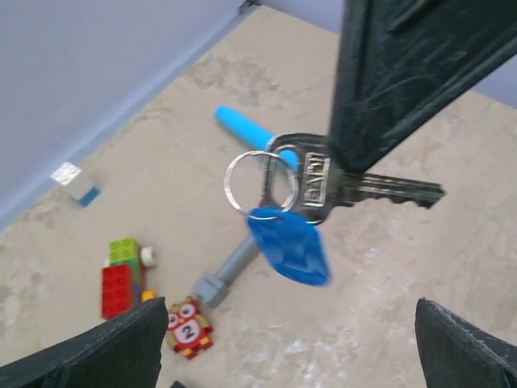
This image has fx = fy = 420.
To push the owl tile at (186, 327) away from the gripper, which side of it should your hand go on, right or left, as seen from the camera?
Right.
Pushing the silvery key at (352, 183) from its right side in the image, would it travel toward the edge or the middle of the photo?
The middle.
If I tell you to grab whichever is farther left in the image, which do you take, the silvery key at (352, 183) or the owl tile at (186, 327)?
The owl tile.
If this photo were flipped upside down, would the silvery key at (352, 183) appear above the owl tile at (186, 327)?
No.
